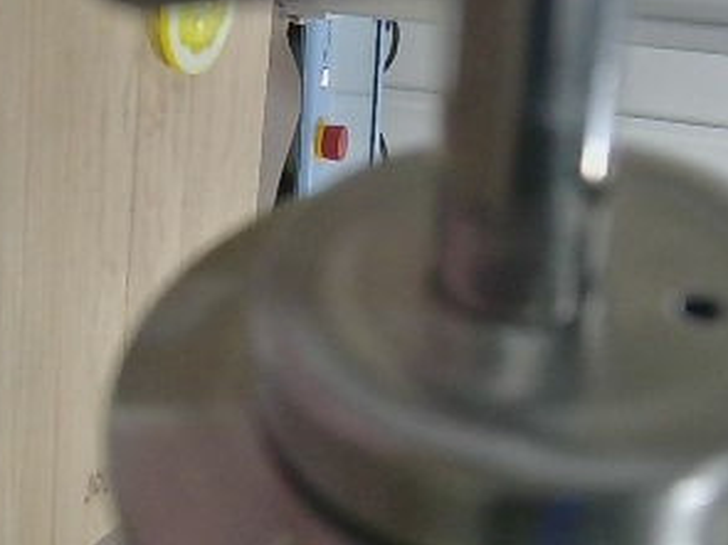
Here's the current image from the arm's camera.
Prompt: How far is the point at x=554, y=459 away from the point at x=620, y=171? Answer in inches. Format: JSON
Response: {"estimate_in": 1.8}

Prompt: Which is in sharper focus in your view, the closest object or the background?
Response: The background is sharper, while the closest object is quite blurry.

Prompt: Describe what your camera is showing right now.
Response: A blurry, shiny metal round part with a vertical shaft fills much of the view, with a light wood-grain surface, a yellow and white item, and a light blue panel bearing a red button-like knob behind it.

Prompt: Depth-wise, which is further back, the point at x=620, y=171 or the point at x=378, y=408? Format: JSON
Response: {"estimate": "point at x=620, y=171"}

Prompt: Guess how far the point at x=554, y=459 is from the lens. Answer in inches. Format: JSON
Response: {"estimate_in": 3.8}

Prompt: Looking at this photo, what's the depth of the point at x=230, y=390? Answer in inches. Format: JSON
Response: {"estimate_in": 4.7}

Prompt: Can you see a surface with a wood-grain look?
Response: Yes, on the left side.

